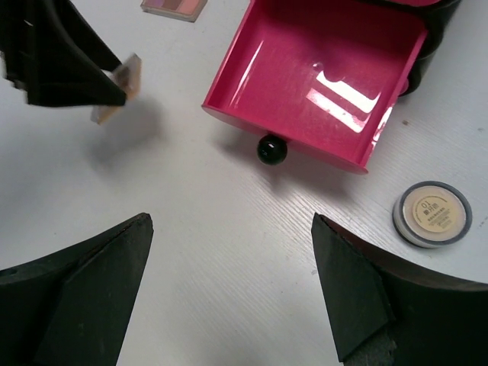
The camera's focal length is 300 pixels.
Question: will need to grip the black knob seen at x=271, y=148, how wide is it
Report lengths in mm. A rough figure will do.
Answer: I'd estimate 29mm.

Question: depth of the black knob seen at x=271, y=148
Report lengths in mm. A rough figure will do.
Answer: Somewhere near 283mm.

